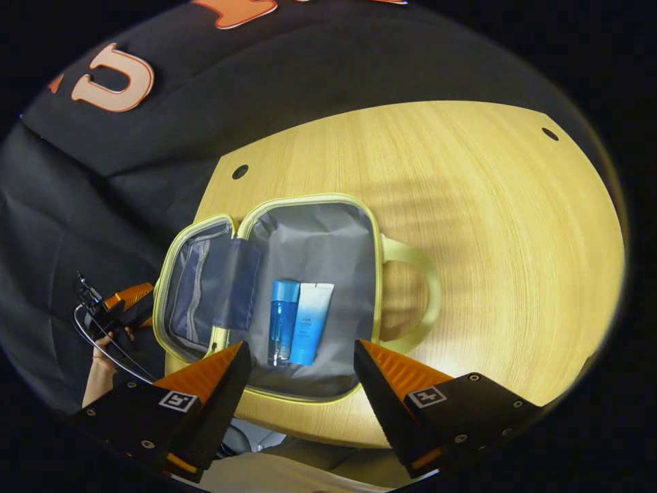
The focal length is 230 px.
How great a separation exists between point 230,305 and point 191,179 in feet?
1.915

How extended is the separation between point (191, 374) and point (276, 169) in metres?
0.497

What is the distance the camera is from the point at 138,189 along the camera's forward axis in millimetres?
506

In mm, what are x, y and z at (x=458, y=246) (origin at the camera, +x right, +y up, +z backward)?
(192, 1, -282)

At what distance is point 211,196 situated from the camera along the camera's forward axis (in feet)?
1.818

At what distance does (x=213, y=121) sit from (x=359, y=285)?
551 millimetres

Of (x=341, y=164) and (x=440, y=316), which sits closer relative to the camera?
(x=440, y=316)

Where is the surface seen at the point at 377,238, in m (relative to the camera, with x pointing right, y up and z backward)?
(0.055, 0.010, -0.243)

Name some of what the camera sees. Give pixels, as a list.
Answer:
- wooden table (493, 226)

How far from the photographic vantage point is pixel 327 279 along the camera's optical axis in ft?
0.979

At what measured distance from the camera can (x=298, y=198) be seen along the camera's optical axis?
0.313 meters

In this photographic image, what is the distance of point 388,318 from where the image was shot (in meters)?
0.277

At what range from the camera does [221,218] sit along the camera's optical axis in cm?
37.0

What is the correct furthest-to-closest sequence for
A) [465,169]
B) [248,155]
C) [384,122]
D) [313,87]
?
[248,155], [384,122], [313,87], [465,169]

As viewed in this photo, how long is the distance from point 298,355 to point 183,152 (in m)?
0.682

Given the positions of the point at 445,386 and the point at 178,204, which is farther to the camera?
the point at 178,204

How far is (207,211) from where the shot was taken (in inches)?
20.93

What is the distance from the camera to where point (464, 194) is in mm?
303
